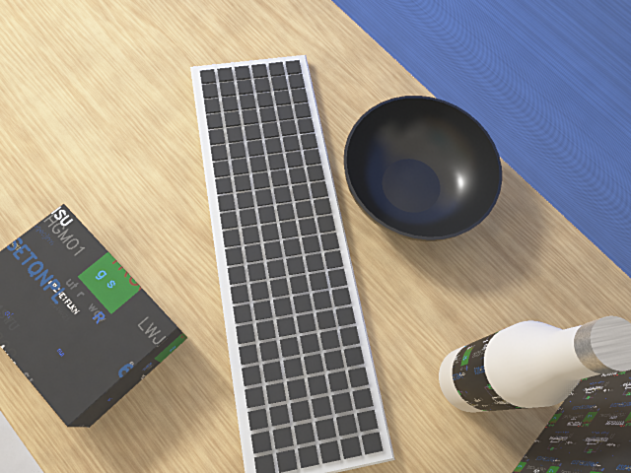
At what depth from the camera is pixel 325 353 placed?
489mm

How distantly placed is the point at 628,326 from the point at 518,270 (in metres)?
0.258

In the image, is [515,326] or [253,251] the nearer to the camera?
[515,326]

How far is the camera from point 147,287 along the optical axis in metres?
0.514

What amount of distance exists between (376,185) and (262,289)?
166 millimetres

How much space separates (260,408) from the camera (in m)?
0.472

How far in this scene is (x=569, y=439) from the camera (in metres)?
0.441

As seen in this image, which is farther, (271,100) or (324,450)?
(271,100)

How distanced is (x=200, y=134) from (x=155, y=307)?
0.200 metres

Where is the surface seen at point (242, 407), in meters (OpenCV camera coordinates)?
(-0.065, 0.151, 0.471)

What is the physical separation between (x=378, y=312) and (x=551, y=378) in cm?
20.4

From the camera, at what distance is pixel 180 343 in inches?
19.50

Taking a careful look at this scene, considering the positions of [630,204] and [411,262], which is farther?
[630,204]

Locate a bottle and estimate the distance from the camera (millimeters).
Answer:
[532,364], 348 millimeters

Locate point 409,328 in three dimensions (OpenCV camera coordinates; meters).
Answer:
(0.092, 0.090, 0.521)

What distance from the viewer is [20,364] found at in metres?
0.429

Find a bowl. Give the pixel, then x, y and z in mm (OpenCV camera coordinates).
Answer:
(422, 168), at (116, -74, 578)

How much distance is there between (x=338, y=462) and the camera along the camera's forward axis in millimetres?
462

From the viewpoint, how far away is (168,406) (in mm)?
479
